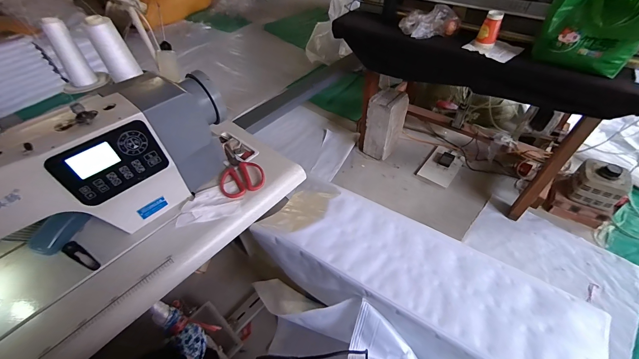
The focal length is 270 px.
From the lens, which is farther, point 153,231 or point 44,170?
point 153,231

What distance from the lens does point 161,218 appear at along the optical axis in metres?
0.595

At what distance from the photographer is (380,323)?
0.721m

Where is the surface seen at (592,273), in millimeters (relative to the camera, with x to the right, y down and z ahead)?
(1205, 417, 1215)

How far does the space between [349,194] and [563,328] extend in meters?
0.603

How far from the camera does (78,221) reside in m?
0.573

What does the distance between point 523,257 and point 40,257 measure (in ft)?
5.629

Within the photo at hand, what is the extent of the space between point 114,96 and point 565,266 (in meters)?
1.754

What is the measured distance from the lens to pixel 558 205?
1.423 metres

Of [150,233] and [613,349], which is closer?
[150,233]

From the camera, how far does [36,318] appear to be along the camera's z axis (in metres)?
0.472

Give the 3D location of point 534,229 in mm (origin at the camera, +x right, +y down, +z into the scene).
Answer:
(1067, 251, 1366)

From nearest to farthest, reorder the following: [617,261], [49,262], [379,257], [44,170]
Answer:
[44,170], [49,262], [379,257], [617,261]

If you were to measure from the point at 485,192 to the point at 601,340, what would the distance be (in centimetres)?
102.0

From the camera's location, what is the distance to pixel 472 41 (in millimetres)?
1068

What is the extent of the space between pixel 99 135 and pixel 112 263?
0.251 m

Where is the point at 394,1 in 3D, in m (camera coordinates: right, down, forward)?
(0.322, -0.767, 1.181)

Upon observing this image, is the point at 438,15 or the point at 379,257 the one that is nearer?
the point at 379,257

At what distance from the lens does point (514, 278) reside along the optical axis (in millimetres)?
704

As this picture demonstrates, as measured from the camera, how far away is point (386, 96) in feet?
4.977

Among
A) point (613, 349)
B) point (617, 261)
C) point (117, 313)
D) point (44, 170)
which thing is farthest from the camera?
point (617, 261)

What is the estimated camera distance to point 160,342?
2.099 feet

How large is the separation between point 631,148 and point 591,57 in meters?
1.151
